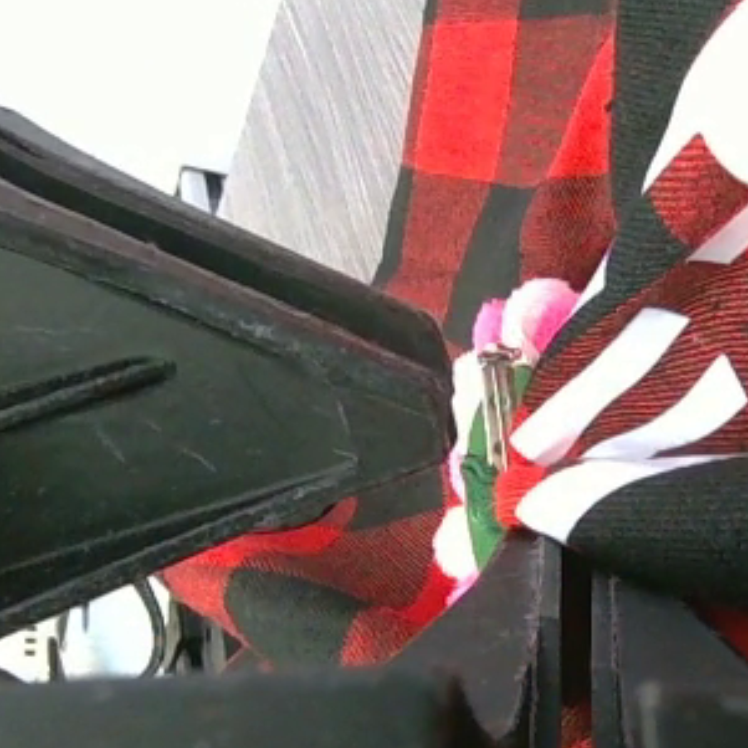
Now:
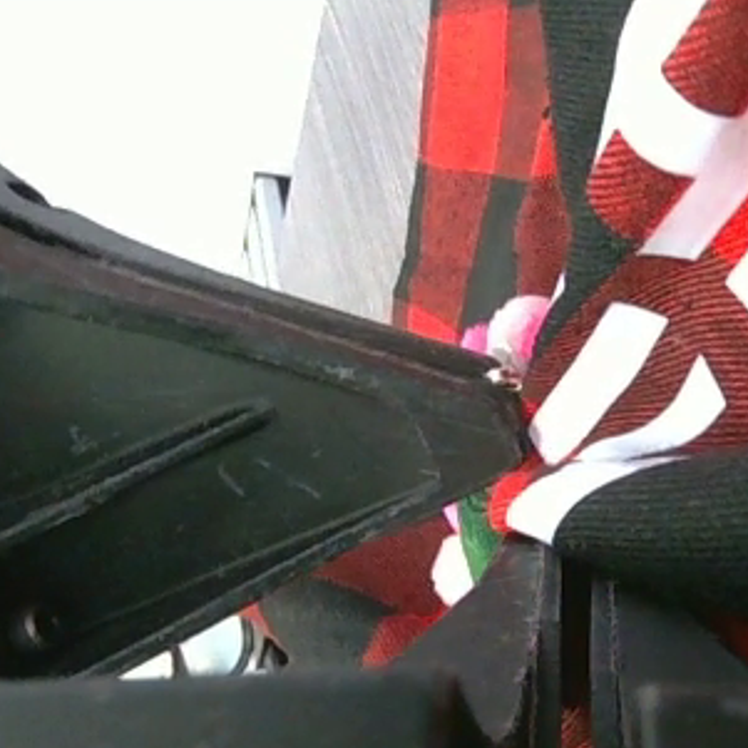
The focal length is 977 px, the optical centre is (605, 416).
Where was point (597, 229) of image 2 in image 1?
[654, 231]
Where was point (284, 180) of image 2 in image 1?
[217, 176]
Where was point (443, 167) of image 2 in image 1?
[433, 172]
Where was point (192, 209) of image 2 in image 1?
hidden
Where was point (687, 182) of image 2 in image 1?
out of view
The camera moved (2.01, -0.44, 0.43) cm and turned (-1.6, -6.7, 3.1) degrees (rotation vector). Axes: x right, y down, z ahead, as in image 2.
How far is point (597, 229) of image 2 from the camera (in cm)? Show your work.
In image 1: (654, 231)
Lens distortion: small
With the camera's turn undone = (654, 231) rotated by (1.6, 6.7, -3.1) degrees = (759, 195)
Shift in x = 759 - 597 = 162 px
Pixels from centre = 759 - 605 = 154 px
Depth = (focal length · move right - pixels from centre · move ahead) / shift = (977 · 2.01 - 154 · 0.43) / 162 = (1963.77 - 66.22) / 162 = 1897.55 / 162 = 11.7 cm
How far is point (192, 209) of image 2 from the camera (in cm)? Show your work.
In image 1: hidden, so can't triangulate
Depth by eye ≈ 50.7 cm
